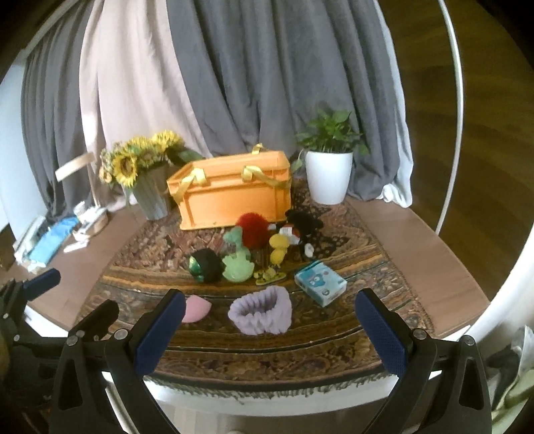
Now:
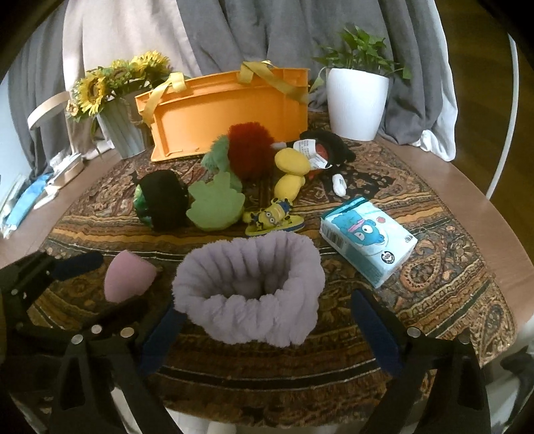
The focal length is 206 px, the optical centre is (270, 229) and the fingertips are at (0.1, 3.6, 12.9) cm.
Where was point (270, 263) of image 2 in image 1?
[269, 300]
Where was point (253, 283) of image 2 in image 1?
[262, 308]
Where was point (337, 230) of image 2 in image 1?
[302, 280]
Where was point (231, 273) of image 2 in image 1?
[253, 306]
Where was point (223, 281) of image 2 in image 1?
[249, 309]
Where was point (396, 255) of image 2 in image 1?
[330, 291]
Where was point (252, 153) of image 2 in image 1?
[255, 233]
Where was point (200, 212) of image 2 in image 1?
[230, 273]
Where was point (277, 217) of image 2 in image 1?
[272, 275]
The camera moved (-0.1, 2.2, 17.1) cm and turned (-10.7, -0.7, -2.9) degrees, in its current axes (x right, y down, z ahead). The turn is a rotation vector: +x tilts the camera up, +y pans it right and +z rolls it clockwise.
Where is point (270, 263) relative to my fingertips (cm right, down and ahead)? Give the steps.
Same point in image 1: (269, 300)
Lens distortion: small
Corrected for the turn = (269, 300) rotated by (10.7, 0.7, 2.9) degrees = (269, 259)
Parallax in y = 259 − 263 = -4 px, too small to triangulate
Depth ≈ 11.3 cm
Right of the camera = (x − centre x) × depth / focal length = (270 − 270) × 11.3 / 206 = 0.0 cm
Down from the camera = (y − centre y) × depth / focal length = (263 − 229) × 11.3 / 206 = 1.9 cm
From the fingertips = (right, down, depth) − fingertips = (0.0, 1.9, 11.3) − (0.1, 3.6, 12.9) = (-0.1, -1.7, -1.6) cm
If I closed now, would that point be between the fingertips? no
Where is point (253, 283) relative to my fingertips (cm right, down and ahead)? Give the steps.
Same point in image 1: (262, 308)
Lens distortion: too large to triangulate
Depth ≈ 11.7 cm
Right of the camera = (x − centre x) × depth / focal length = (253 − 270) × 11.7 / 206 = -1.0 cm
Down from the camera = (y − centre y) × depth / focal length = (283 − 229) × 11.7 / 206 = 3.1 cm
From the fingertips = (right, down, depth) − fingertips = (-1.0, 3.1, 11.7) − (0.1, 3.6, 12.9) = (-1.1, -0.5, -1.2) cm
If I closed now, would that point be between the fingertips? yes
